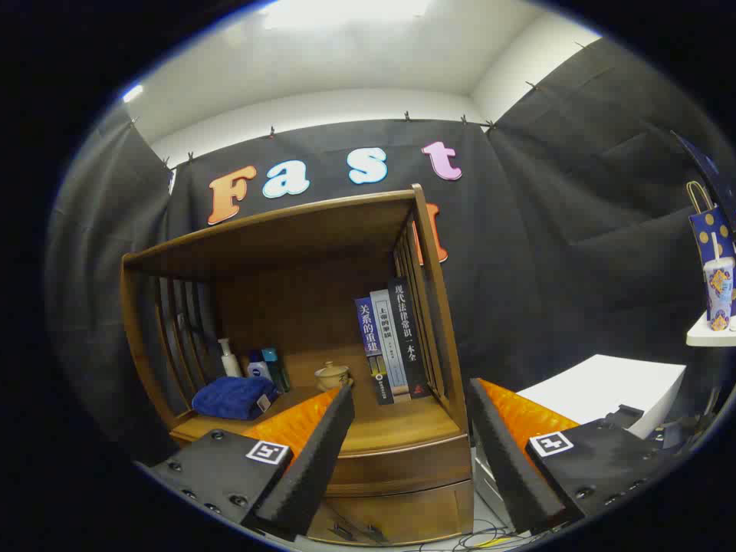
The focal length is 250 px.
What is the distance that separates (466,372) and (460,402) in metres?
0.931

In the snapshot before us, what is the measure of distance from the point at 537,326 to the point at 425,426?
110.0 cm

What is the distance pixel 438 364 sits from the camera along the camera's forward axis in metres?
0.407

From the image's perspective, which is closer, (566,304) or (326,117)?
(566,304)

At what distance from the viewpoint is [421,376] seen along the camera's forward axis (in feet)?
1.506

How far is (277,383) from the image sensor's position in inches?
23.70

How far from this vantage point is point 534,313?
43.23 inches

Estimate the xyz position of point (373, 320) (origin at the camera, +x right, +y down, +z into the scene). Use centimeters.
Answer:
(1.0, 10.0, 48.4)

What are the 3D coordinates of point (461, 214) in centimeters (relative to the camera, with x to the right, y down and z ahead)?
(48.4, -38.3, 123.2)

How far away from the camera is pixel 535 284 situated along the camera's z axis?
3.711 feet

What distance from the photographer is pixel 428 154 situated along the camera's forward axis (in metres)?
1.310

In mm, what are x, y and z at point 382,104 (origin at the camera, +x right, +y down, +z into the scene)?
(41, -1437, 1422)

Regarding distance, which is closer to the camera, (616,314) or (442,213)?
(616,314)

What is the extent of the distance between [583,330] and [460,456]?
1023mm

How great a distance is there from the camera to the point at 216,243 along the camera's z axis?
404 mm

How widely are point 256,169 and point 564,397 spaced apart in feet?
5.761

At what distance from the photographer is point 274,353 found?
622 millimetres

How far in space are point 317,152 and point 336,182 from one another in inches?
11.33

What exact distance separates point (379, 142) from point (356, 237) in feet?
3.731

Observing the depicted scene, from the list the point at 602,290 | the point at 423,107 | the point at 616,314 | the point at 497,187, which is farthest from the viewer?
the point at 423,107

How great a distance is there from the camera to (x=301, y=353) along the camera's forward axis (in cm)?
68.1

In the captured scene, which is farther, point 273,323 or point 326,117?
point 326,117

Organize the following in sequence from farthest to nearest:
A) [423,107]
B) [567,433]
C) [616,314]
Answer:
[423,107], [616,314], [567,433]
